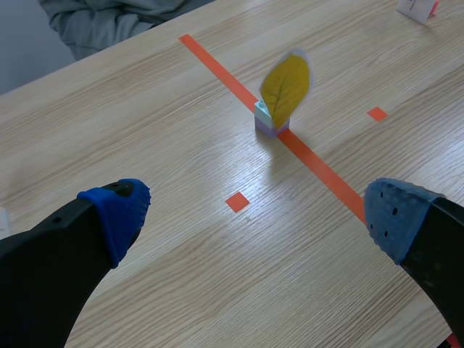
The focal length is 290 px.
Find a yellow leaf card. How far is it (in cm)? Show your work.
Position in the image: (286, 86)
Edges: (267, 109), (307, 59)
Apparent size = sqrt((307 - 267)^2 + (109 - 59)^2) = 64 px
True size ≈ 6.3 cm
Depth = focal length * true size / apparent size = 290 * 6.3 / 64 = 28.5 cm
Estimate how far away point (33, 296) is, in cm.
6.5
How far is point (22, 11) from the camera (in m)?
0.807
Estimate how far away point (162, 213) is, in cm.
32.3
